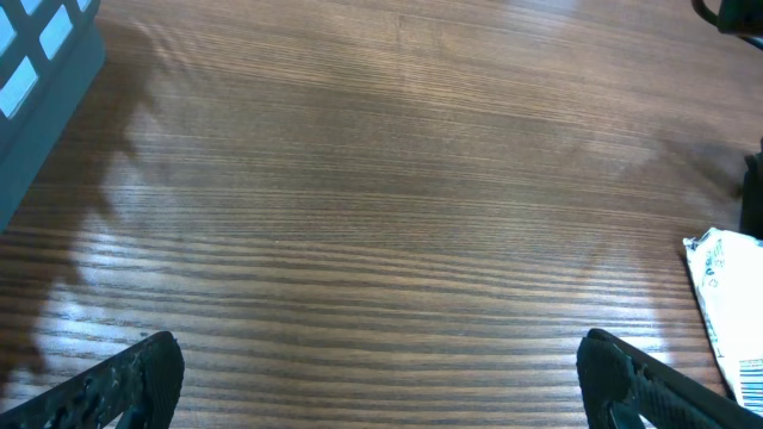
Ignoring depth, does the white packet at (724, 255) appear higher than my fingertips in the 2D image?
Yes.
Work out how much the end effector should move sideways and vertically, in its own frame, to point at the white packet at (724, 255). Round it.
Move 22 centimeters right and 6 centimeters down.
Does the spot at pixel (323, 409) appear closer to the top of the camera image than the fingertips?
No.
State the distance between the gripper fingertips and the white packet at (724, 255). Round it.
I'd put it at 26 centimeters.
